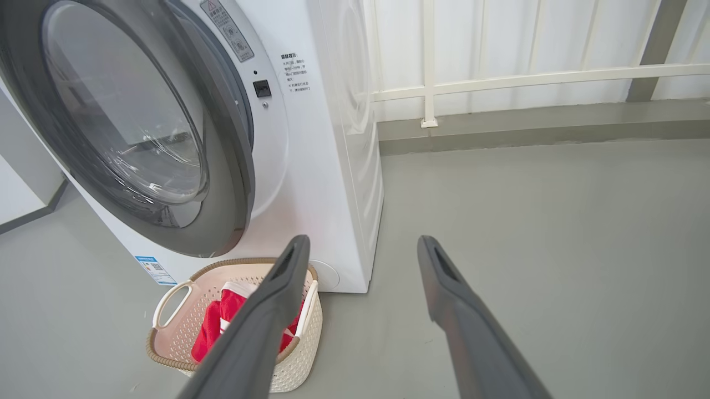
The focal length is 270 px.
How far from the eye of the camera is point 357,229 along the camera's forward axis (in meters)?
0.513

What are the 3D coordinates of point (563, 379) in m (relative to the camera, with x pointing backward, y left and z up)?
(-0.394, -0.321, -0.272)

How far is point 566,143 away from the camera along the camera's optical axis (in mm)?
1010

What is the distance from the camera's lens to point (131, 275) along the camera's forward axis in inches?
32.93

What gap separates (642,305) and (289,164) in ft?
2.198

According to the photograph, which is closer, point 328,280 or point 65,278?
point 328,280

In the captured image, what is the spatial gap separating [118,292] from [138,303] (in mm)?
115

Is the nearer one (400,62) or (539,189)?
(539,189)

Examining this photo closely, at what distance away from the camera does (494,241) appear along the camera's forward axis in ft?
2.178

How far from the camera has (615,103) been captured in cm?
106.4

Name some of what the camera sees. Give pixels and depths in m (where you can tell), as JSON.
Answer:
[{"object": "clothes", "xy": [213, 327], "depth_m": 0.457}, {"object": "door", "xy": [233, 183]}, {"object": "white railing", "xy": [498, 82], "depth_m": 1.072}]

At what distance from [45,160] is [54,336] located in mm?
1189

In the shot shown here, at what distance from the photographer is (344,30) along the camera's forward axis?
465 mm

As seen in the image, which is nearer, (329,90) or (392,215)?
(329,90)

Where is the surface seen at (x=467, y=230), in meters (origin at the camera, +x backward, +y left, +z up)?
(-0.712, -0.305, -0.082)

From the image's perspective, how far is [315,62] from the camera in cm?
35.0

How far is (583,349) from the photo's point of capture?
1.380 ft

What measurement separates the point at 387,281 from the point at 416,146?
0.692 m
